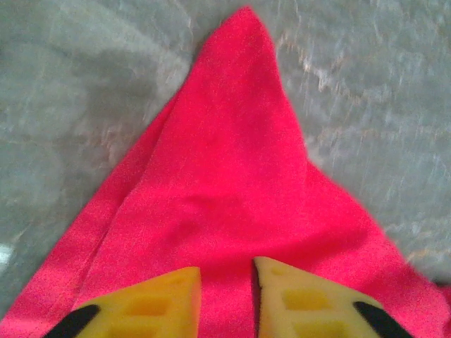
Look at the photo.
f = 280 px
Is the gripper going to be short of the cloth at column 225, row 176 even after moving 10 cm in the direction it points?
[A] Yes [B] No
[B]
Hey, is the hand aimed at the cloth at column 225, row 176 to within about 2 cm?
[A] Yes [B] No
[A]
